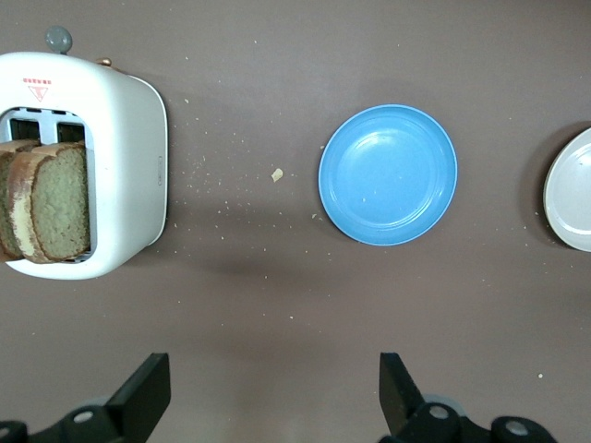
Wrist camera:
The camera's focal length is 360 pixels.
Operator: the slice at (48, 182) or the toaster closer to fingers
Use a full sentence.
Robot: Considering the slice at (48, 182) and the toaster, the one nearest the gripper tips turns out to be the slice.
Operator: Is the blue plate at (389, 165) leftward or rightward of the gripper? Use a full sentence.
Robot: With the gripper as reference, the blue plate sits to the right.
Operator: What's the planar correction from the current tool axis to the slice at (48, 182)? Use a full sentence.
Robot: To center the slice at (48, 182) on the tool axis, the gripper moves 20.4 cm to the left and 8.7 cm up.
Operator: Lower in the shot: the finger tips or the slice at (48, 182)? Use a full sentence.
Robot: The finger tips are lower in the shot.
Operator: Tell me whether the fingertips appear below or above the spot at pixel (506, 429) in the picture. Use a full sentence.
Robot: In the picture, the fingertips are above the spot at pixel (506, 429).
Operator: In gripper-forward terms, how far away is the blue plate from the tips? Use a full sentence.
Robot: Counting only the direction the gripper points, the blue plate is ahead of the jaw tips by 36.1 cm.
